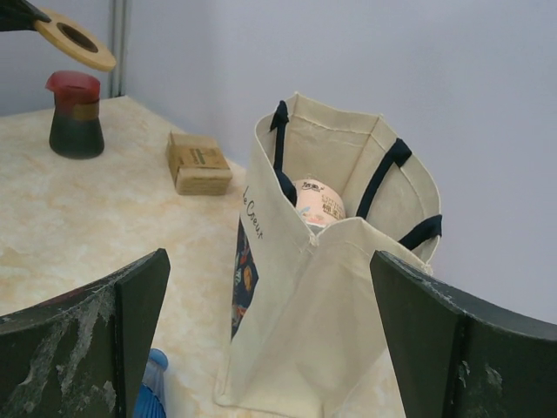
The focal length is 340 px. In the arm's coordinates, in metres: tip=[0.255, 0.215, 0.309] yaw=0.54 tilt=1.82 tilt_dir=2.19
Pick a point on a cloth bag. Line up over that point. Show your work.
Cloth bag: at (308, 337)
Spot straight below the gripper: below the picture
Gap right in the picture ≈ 0.100 m
Gap up in the picture ≈ 0.105 m
Picture right, in the arm's axes = (cos(yaw), sin(yaw)) = (cos(0.54), sin(0.54)) = (0.858, 0.514)
Picture up, in the arm's axes = (-sin(yaw), cos(yaw)) = (-0.514, 0.858)
Move = gap right × picture right + gap up × picture up = 0.100 × (0.858, 0.514) + 0.105 × (-0.514, 0.858) = (0.032, 0.141) m
Target = tip + move = (0.255, 0.215) + (0.032, 0.141) = (0.287, 0.356) m
Length of the move = √(0.032² + 0.141²) = 0.145 m
Lined up to begin with (within 0.02 m)? 0.145 ≥ 0.02, so no
